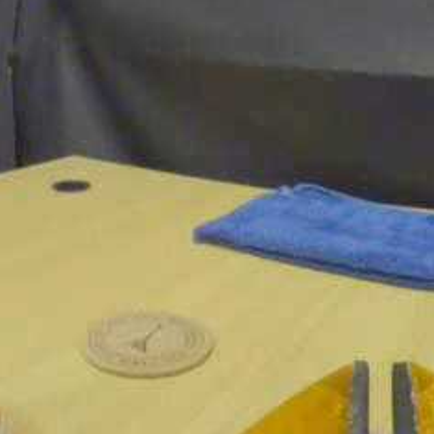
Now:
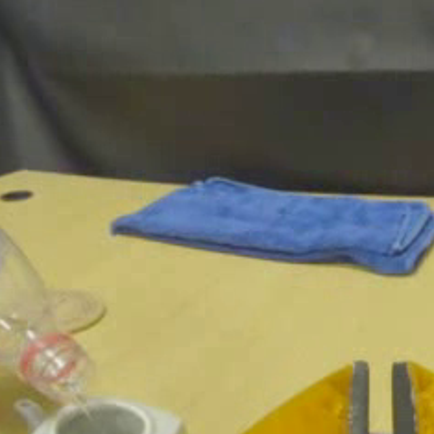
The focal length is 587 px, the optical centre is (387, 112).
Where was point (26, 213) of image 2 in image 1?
[84, 208]
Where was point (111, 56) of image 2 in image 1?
[191, 40]
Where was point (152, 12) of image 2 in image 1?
out of view
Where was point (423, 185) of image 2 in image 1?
out of view
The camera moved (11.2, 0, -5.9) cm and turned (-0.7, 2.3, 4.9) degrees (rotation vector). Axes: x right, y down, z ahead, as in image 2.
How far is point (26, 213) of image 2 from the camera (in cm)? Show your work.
Same point in image 1: (84, 208)
Lens distortion: too large to triangulate
Depth by eye: about 67.1 cm
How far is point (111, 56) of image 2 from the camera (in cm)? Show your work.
Same point in image 1: (191, 40)
Lens distortion: too large to triangulate
Depth by eye: about 85.2 cm
